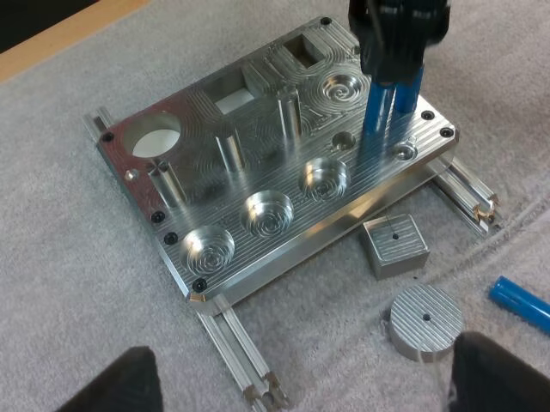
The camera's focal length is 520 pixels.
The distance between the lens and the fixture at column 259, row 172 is 0.410 metres.
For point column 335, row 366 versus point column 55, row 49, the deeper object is point column 55, row 49.
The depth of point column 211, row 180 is 0.410 metres.
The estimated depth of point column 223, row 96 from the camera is 0.477 metres.
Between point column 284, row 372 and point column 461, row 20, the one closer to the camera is point column 284, row 372.
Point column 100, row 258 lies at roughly 0.451 metres from the camera.
